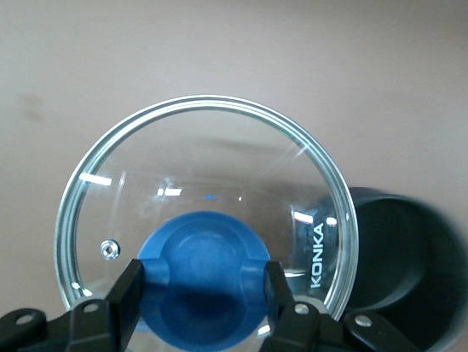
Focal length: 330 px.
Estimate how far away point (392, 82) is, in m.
0.385
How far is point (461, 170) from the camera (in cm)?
38.7
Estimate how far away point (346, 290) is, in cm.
19.5
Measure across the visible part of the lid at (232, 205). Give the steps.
Physical span ~ 16.9 cm
Edges: (63, 198), (353, 210)
Span in pixels = sqrt((353 - 63)**2 + (210 - 198)**2) = 290 px
